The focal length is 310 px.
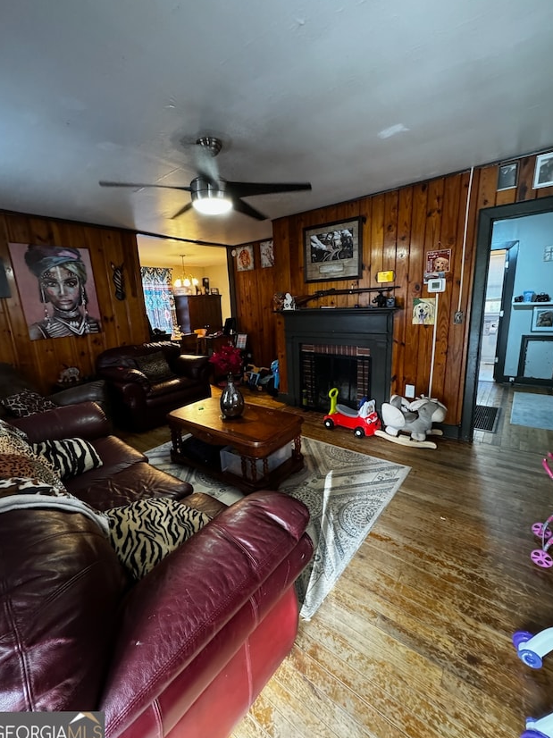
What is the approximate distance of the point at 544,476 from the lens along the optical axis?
231cm

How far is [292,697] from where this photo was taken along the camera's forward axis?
43.7 inches

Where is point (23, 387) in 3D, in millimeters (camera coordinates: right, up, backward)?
(-2320, -167, -2859)

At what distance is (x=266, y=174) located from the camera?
2515 millimetres

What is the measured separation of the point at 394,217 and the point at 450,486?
2462 mm

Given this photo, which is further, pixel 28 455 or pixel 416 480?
pixel 416 480

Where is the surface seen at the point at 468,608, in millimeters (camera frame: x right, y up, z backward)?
(860, -1070, -1395)

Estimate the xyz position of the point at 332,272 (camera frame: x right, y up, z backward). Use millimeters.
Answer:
(641, 1095, -3542)

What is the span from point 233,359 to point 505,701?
217 centimetres

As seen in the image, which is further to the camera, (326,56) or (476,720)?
(326,56)

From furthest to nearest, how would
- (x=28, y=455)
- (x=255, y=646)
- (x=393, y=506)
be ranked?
(x=393, y=506) → (x=28, y=455) → (x=255, y=646)

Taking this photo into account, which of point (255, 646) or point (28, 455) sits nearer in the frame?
point (255, 646)

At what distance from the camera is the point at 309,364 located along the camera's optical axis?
153 inches

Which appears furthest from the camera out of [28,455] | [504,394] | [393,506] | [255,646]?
[504,394]

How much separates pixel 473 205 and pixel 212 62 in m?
2.34

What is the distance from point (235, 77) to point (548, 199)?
243 cm

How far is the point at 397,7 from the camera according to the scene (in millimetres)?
1131

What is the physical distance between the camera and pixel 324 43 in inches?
50.0

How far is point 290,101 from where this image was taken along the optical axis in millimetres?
1615

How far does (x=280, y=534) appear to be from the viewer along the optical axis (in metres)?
0.94

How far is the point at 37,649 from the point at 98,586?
0.13 meters

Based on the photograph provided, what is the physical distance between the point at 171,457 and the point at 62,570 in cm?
223

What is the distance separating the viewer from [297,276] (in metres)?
3.88
